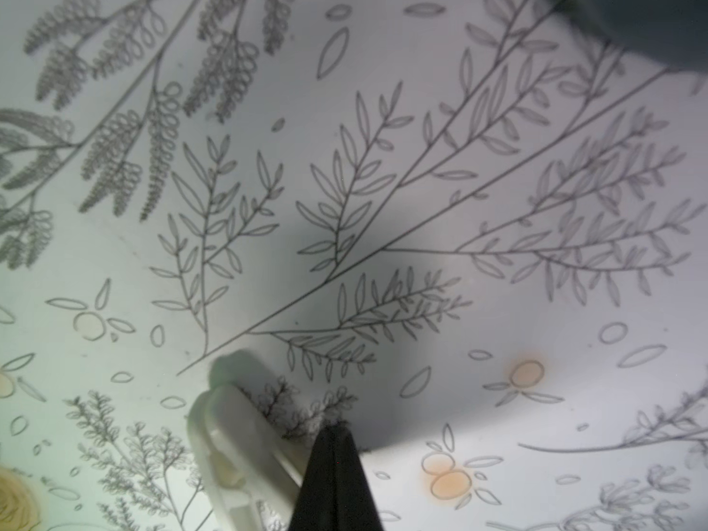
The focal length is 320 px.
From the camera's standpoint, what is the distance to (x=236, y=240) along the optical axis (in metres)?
0.073

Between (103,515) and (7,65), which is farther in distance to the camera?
(103,515)

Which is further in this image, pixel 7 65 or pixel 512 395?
pixel 512 395

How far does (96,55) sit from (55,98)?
0.041 ft

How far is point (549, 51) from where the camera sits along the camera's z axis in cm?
6.4

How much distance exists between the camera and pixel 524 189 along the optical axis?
73mm

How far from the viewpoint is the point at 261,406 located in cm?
9.0

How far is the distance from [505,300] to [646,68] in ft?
0.164

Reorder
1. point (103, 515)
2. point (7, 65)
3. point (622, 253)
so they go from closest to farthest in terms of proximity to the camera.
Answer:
1. point (7, 65)
2. point (622, 253)
3. point (103, 515)

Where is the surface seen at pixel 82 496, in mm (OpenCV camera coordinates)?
(-90, 71, 99)

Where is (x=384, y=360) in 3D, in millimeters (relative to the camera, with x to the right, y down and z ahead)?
(8, 24, 86)

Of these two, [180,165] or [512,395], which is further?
[512,395]

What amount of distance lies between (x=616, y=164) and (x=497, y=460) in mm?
80

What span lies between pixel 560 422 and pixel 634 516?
0.049 meters

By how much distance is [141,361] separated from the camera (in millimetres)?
83

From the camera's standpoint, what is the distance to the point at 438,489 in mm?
103

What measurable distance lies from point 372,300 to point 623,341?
6.5cm

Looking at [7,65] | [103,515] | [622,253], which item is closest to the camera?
[7,65]

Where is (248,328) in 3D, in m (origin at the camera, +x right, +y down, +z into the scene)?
(-0.027, 0.015, 0.081)

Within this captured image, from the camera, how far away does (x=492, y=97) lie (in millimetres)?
66

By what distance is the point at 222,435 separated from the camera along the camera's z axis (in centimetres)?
8.4

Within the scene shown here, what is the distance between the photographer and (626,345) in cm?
8.8
